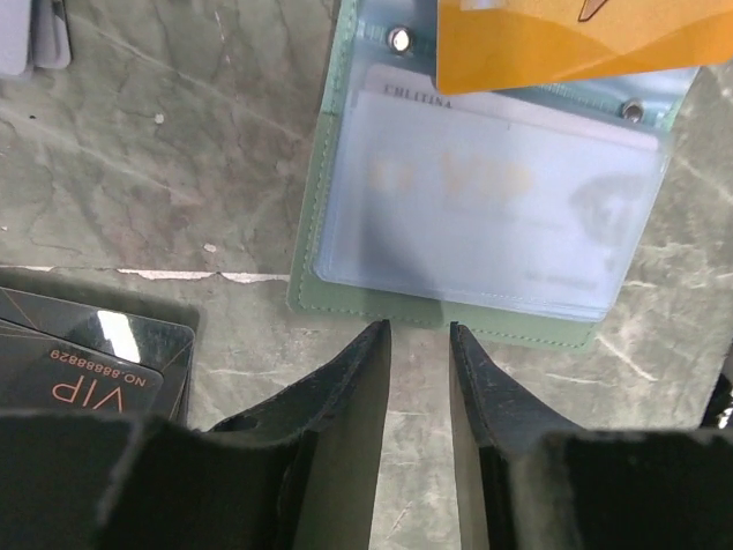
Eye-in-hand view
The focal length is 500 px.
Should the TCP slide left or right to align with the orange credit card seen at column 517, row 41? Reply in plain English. The orange credit card lies to the gripper's right.
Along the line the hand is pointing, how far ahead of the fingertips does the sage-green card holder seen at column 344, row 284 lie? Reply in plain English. Along the gripper's pointing direction, the sage-green card holder lies ahead of the fingertips by 1.3 cm.
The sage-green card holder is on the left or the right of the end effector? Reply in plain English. With respect to the fingers, the sage-green card holder is located on the left.
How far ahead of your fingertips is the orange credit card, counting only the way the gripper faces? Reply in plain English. The fingertips would draw level with the orange credit card after a forward move of 3.7 cm.
